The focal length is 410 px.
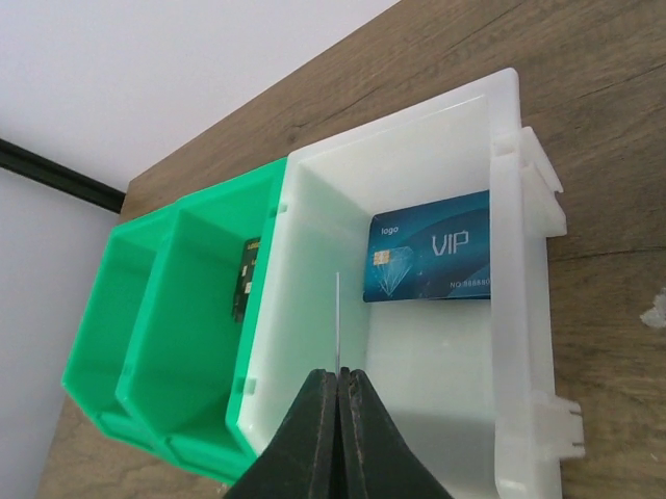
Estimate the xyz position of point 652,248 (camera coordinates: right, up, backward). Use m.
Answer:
(0.135, 0.000, -0.169)

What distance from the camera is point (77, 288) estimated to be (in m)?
0.613

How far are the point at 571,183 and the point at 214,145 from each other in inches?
15.63

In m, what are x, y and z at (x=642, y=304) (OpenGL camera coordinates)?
(0.128, -0.022, -0.165)

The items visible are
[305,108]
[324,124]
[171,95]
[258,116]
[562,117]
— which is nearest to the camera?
[562,117]

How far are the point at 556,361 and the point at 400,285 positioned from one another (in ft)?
0.277

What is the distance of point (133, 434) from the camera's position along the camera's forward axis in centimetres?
30.3

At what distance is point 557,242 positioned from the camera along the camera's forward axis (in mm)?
194

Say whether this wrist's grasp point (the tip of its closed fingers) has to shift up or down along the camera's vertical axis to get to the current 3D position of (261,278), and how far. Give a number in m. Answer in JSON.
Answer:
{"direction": "up", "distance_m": 0.020}

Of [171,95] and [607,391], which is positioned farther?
[171,95]

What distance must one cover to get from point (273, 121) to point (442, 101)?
27.6 cm

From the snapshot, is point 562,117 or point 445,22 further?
point 445,22

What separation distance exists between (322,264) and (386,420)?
153 mm

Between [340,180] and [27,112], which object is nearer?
[340,180]

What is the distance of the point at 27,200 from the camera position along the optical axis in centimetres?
58.8

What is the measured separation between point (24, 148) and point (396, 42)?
0.558 metres

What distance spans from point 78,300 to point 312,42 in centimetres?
50.9

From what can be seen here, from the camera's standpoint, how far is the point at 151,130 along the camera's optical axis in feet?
1.742

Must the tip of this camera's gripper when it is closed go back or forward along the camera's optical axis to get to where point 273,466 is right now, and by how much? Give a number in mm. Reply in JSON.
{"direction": "back", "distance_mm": 40}

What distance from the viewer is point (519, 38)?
250 mm

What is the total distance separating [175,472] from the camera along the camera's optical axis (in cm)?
32.1

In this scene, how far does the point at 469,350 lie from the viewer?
0.201 metres

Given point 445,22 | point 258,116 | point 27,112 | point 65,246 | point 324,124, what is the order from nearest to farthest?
1. point 445,22
2. point 324,124
3. point 258,116
4. point 27,112
5. point 65,246

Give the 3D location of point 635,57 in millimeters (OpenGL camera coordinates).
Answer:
(152, 96, -201)

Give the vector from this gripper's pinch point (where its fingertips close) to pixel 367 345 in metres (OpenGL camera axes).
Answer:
(0.020, -0.023, -0.145)

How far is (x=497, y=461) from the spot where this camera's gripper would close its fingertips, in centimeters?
5.2

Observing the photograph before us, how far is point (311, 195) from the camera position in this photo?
0.220m
